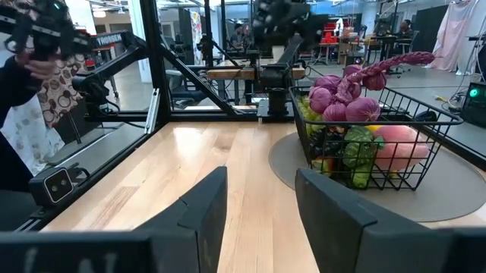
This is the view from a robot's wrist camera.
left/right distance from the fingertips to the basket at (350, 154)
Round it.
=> Approximately 7 inches right.
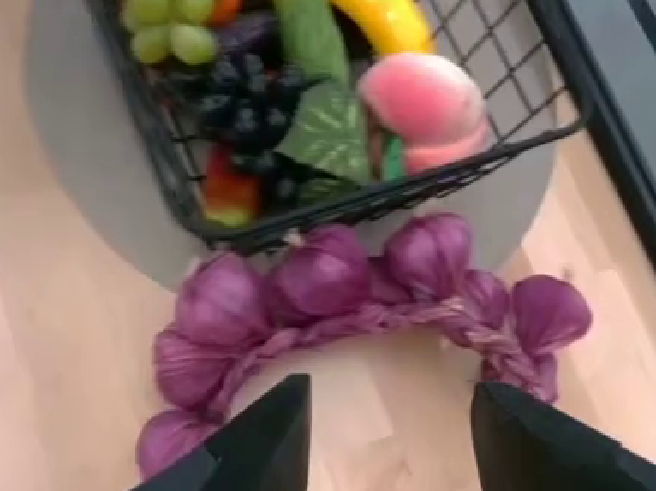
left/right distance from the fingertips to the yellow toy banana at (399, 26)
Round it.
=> Approximately 1 inch right.
